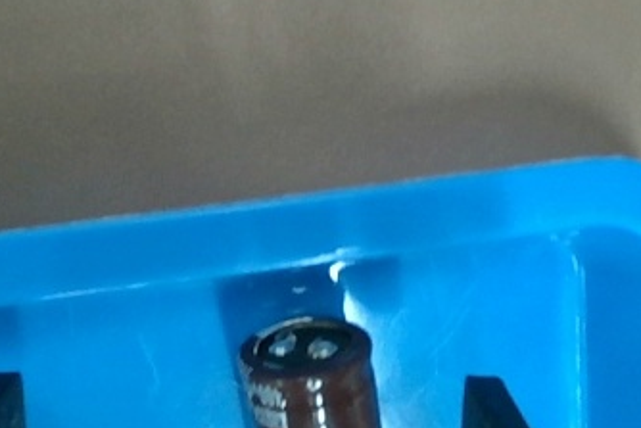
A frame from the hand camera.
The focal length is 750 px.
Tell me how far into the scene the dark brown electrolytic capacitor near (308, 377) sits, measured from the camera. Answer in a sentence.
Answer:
The dark brown electrolytic capacitor is at a depth of 0.15 m.
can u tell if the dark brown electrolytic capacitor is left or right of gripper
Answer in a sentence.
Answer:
To line up with the dark brown electrolytic capacitor, the gripper must shift right.
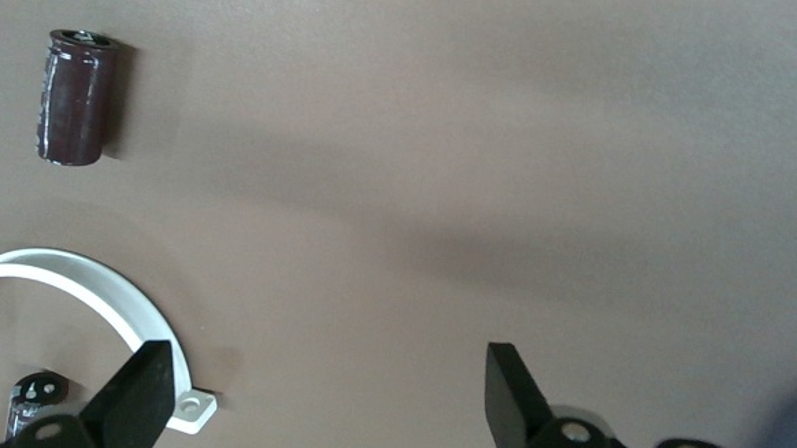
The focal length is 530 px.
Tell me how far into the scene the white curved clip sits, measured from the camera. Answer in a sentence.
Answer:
The white curved clip is at a depth of 0.29 m.
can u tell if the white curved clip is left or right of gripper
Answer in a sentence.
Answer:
To line up with the white curved clip, the gripper must shift left.
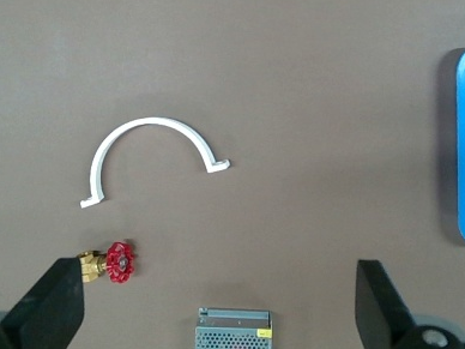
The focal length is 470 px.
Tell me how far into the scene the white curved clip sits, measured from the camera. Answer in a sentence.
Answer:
The white curved clip is at a depth of 0.60 m.
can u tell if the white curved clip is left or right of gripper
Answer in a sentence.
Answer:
To line up with the white curved clip, the gripper must shift left.
